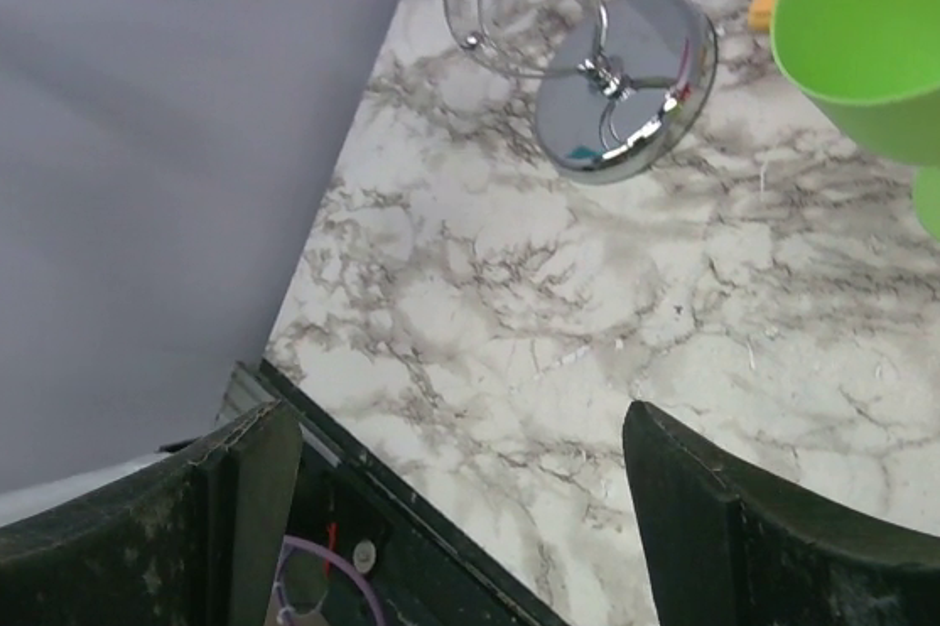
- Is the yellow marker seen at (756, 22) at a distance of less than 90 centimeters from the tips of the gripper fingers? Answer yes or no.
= yes
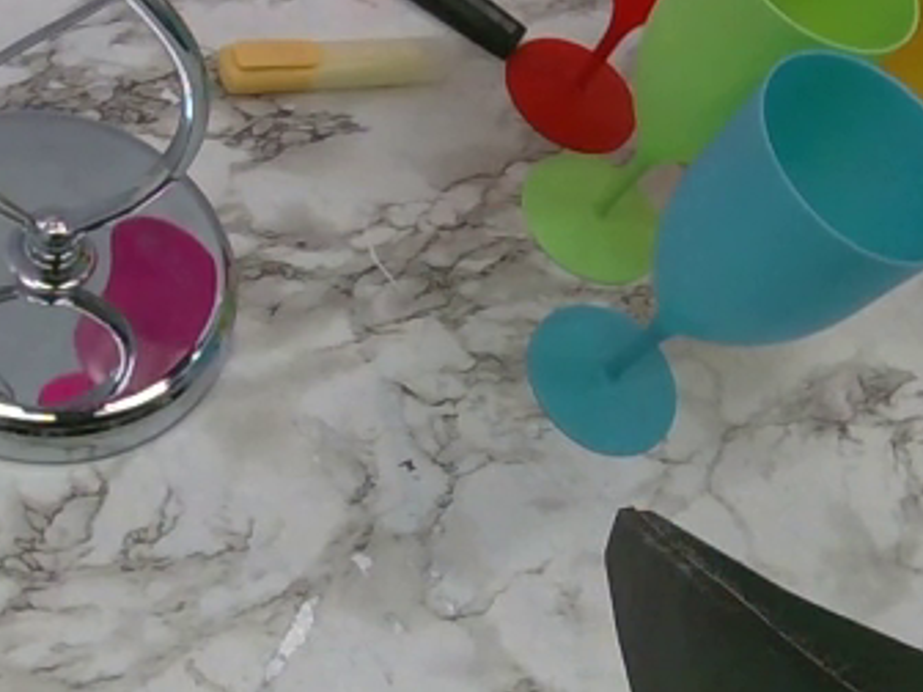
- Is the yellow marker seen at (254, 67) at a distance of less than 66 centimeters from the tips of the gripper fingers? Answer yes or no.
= yes
